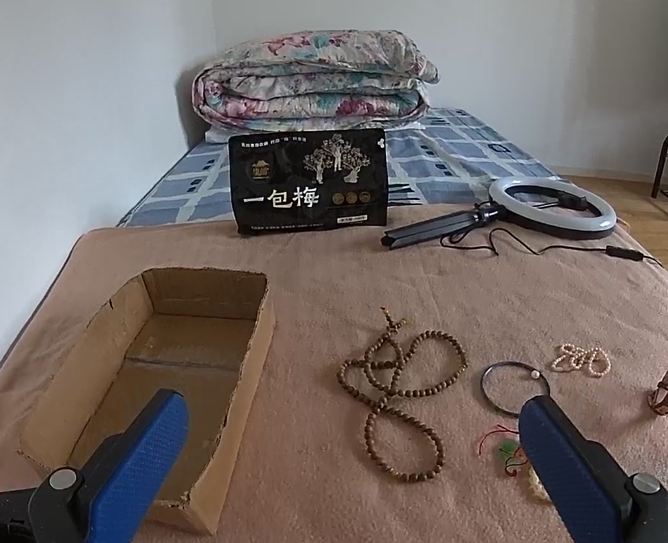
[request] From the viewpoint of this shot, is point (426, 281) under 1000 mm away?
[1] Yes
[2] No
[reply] [1] Yes
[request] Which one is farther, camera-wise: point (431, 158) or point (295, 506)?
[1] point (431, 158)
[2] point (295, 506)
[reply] [1] point (431, 158)
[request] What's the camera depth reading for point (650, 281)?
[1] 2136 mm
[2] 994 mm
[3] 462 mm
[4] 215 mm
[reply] [3] 462 mm
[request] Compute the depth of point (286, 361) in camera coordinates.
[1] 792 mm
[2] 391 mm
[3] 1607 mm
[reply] [2] 391 mm
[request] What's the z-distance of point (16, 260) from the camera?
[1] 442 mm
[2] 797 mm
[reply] [1] 442 mm
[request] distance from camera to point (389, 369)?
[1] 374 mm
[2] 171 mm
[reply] [1] 374 mm
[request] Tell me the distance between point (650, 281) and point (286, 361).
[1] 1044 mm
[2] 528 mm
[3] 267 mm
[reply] [2] 528 mm
